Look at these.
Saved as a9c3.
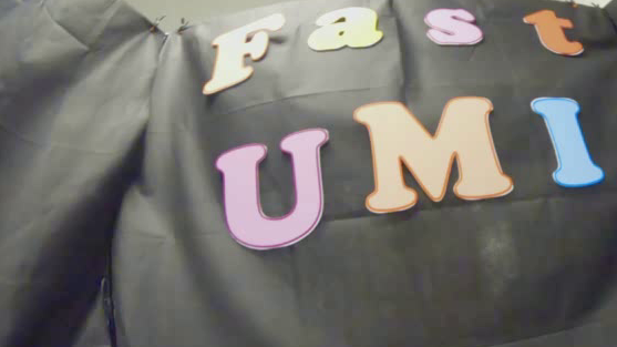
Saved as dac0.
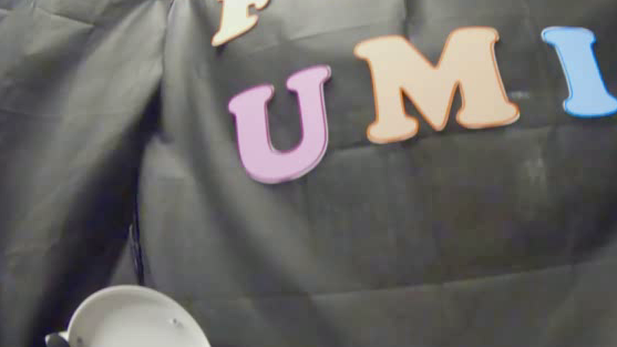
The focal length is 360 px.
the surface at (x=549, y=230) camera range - 609 mm
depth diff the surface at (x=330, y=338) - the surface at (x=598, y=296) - 209 mm
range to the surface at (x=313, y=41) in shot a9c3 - 1044 mm
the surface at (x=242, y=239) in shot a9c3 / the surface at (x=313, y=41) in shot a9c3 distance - 670 mm
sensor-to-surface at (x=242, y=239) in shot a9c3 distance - 831 mm
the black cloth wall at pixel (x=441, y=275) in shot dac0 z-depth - 681 mm
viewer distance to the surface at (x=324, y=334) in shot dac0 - 749 mm
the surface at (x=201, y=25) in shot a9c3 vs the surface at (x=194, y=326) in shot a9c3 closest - The surface at (x=194, y=326) in shot a9c3
